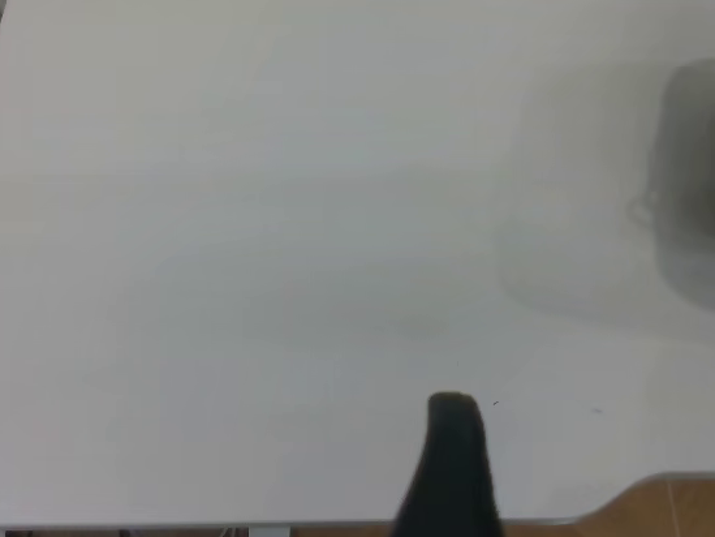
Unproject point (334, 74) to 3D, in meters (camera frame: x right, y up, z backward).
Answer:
(-0.018, 0.146, -0.601)

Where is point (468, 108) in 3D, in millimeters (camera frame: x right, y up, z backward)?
(81, 118, -584)

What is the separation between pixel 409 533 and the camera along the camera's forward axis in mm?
86

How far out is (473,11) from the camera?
62.5 cm

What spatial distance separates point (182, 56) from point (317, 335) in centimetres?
25.3

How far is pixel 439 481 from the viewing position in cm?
9.7

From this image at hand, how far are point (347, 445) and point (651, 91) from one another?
34.1 cm

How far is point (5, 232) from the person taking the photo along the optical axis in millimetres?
550

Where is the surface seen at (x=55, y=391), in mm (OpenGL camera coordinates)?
(-185, -76, -499)

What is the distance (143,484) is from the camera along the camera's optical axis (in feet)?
1.551

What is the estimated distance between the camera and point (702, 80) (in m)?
0.589

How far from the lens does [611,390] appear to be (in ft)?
1.600

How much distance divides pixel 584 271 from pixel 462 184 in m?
0.102

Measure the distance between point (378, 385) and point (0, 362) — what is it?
23.6 centimetres

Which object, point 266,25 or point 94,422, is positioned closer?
point 94,422

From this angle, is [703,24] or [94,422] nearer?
[94,422]

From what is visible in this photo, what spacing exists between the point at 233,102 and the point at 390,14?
14.3cm

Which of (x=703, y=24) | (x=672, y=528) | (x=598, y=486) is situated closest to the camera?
(x=598, y=486)

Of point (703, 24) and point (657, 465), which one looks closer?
point (657, 465)

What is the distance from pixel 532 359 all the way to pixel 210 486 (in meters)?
0.209

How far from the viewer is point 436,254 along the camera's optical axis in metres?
0.532

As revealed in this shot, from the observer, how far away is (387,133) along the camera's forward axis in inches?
22.70

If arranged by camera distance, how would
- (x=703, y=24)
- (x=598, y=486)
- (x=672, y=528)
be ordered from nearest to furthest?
(x=598, y=486) → (x=703, y=24) → (x=672, y=528)
